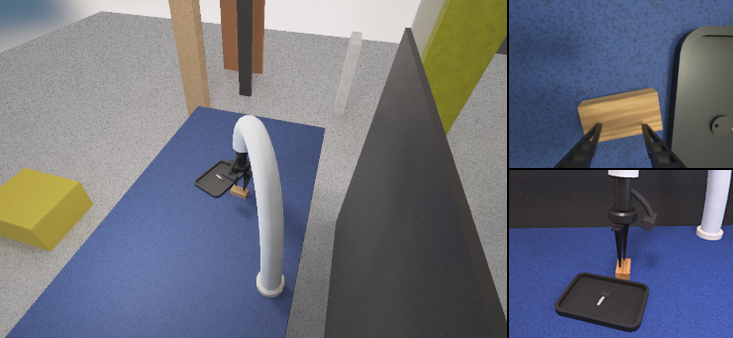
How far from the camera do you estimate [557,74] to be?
0.14m

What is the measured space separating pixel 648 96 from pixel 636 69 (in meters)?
0.03

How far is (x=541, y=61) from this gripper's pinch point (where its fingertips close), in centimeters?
9.7

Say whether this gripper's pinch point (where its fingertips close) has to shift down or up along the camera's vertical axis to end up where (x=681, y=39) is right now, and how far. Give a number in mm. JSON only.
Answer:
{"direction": "up", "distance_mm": 78}

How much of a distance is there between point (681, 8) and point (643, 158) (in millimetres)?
159

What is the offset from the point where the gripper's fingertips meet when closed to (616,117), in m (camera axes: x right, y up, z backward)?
(-0.005, 0.007, -0.005)

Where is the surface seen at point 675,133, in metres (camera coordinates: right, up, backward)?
(0.054, -0.049, -0.139)

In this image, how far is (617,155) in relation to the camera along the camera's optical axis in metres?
0.16

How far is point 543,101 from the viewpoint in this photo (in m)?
0.14

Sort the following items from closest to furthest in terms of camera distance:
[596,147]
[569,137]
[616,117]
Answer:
[596,147]
[616,117]
[569,137]

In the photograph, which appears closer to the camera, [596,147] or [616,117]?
[596,147]

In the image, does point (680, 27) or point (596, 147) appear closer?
point (596, 147)

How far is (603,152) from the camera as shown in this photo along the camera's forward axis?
15.6 cm

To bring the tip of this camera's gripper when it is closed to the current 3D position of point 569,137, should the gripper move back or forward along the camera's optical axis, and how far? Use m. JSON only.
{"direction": "forward", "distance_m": 0.028}

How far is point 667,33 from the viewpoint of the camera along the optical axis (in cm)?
13.4

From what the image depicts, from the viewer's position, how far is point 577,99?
14.3cm

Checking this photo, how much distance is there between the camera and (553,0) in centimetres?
12.6

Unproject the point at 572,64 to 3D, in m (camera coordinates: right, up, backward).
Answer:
(-0.047, 0.019, -0.137)

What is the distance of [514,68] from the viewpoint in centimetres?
13.6

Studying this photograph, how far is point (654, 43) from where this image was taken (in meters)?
0.14

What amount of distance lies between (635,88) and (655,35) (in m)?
0.05

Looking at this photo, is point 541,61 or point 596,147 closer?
point 596,147

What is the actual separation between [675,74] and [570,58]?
0.10 metres

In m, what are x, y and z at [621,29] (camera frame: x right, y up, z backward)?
(0.001, 0.051, -0.132)

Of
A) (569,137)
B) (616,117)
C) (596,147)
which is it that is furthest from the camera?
(569,137)
